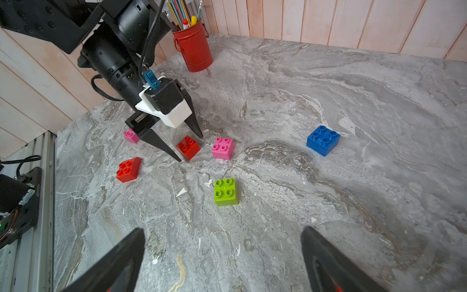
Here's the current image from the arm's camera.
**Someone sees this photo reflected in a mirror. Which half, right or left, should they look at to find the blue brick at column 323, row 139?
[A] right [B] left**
B

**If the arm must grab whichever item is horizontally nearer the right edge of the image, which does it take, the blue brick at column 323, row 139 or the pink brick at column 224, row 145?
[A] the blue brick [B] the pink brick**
A

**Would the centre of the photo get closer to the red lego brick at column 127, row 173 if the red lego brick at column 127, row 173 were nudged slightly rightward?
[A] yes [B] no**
A

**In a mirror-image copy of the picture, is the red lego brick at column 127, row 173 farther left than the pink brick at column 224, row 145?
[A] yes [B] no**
B

